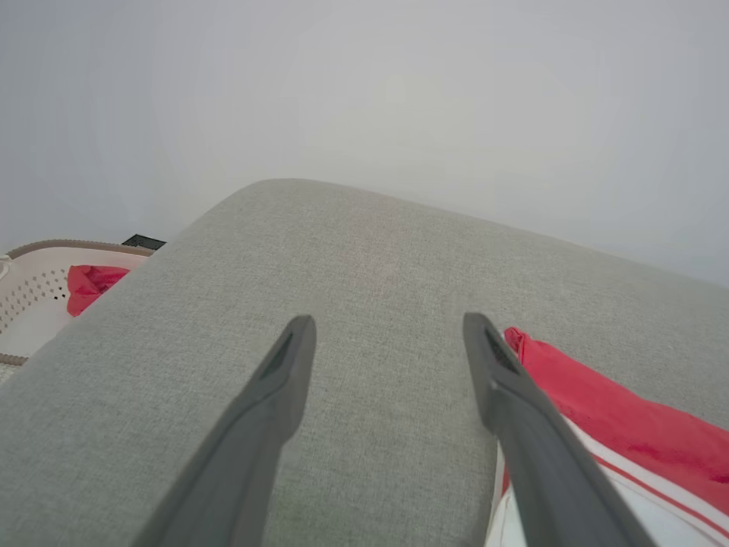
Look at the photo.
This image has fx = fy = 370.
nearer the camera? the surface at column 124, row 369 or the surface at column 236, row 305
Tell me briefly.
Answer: the surface at column 124, row 369
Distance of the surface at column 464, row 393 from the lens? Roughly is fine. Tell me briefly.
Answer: The camera is 0.23 metres from the surface at column 464, row 393.
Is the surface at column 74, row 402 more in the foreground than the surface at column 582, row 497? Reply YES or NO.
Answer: NO
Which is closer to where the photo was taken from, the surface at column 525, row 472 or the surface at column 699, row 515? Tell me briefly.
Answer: The surface at column 525, row 472 is closer to the camera.
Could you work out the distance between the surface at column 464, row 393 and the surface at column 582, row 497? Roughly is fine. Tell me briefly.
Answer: I get 0.19 metres.
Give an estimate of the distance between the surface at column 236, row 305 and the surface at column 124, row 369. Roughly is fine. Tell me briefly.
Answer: Roughly 0.08 metres in a straight line.
